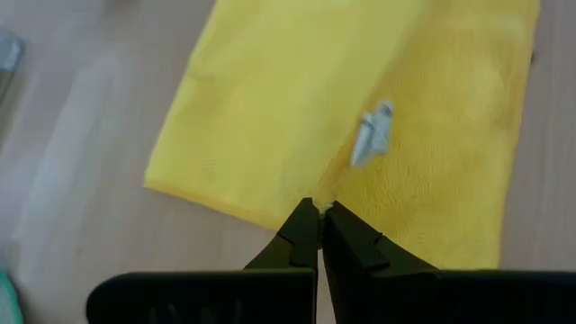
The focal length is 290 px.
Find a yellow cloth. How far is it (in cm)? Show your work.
Pixel: (299, 61)
Endpoints: (181, 83), (516, 138)
Size in the image = √((516 − 181)² + (138 − 83)²) = 339 px
Actual size ≈ 21.7 cm
Distance from the camera = focal length × actual size ÷ size in the image = 290 × 21.7 ÷ 339 = 18.6 cm
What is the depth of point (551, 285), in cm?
3.5
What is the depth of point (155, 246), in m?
0.192
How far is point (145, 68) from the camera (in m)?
0.242
